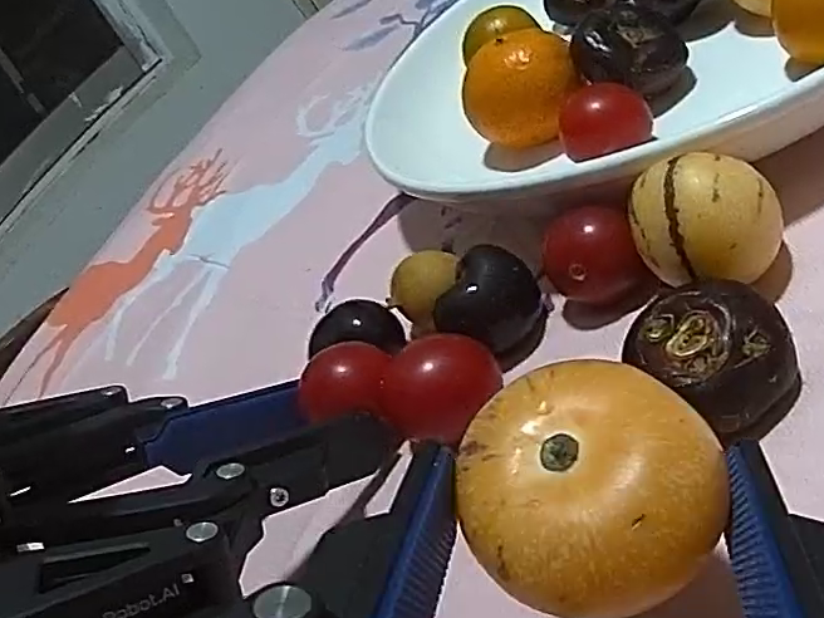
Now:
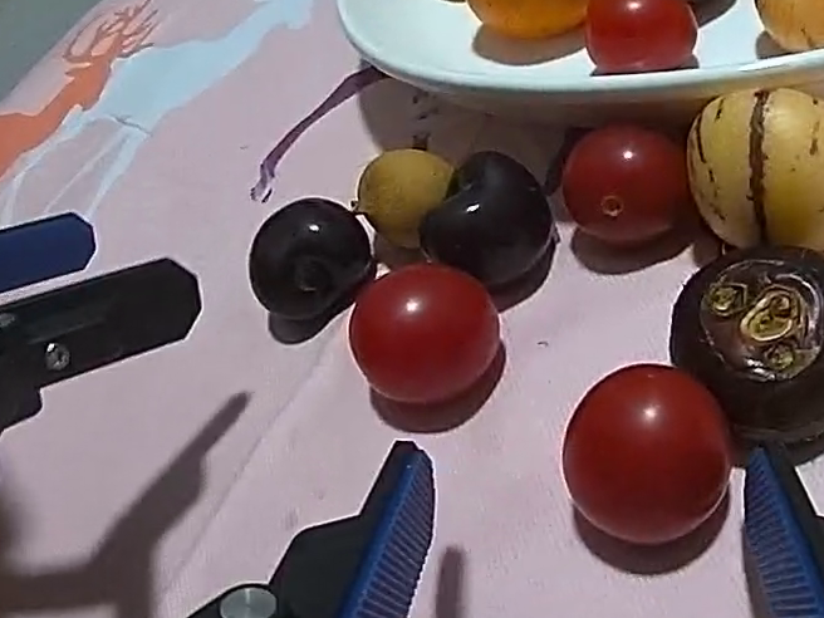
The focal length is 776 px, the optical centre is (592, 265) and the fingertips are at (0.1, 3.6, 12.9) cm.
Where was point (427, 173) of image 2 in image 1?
[439, 266]
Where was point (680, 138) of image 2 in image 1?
[623, 208]
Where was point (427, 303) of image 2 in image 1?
[440, 363]
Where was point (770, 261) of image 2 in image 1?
[691, 293]
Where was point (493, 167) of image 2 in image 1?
[483, 255]
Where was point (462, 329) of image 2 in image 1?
[469, 382]
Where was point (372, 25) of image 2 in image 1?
[394, 154]
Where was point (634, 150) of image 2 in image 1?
[593, 224]
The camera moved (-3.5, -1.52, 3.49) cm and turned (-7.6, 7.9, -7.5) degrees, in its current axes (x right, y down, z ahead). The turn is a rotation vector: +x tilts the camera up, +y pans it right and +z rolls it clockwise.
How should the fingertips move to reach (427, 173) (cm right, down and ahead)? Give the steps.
Match in image 1: (439, 266)
Lens distortion: small
Without the rotation = (439, 266) rotated by (7.6, -7.9, 7.5) degrees = (330, 132)
Shift in x = 330 - 427 = -97 px
Pixels from centre = 330 - 592 = -262 px
Depth = (focal length * move right - pixels from centre * move ahead) / shift = (776 * (-3.5) - (-262) * 3.49) / (-97) = (-2716 - (-914.38)) / (-97) = -1801.62 / (-97) = 18.6 cm
Right of the camera = (x - centre x) * depth / focal length = (427 - 592) * 18.6 / 776 = -4.0 cm
Down from the camera = (y - centre y) * depth / focal length = (173 - 265) * 18.6 / 776 = -2.2 cm
Offset = (right, down, depth) - fingertips = (-4.0, -2.2, 18.6) - (0.1, 3.6, 12.9) = (-4.1, -5.8, 5.7) cm
If I closed now, would that point be between the fingertips? no
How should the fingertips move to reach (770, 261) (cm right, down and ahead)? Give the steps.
Match in image 1: (691, 293)
Lens distortion: small
Without the rotation = (691, 293) rotated by (7.6, -7.9, 7.5) degrees = (586, 196)
Shift in x = 586 - 770 = -184 px
Pixels from centre = 586 - 592 = -6 px
Depth = (focal length * move right - pixels from centre * move ahead) / shift = (776 * (-3.5) - (-6) * 3.49) / (-184) = (-2716 - (-20.94)) / (-184) = -2695.06 / (-184) = 14.6 cm
Right of the camera = (x - centre x) * depth / focal length = (770 - 592) * 14.6 / 776 = 3.3 cm
Down from the camera = (y - centre y) * depth / focal length = (261 - 265) * 14.6 / 776 = -0.1 cm
Offset = (right, down, depth) - fingertips = (3.3, -0.1, 14.6) - (0.1, 3.6, 12.9) = (3.2, -3.7, 1.7) cm
If I closed now, would that point be between the fingertips? no
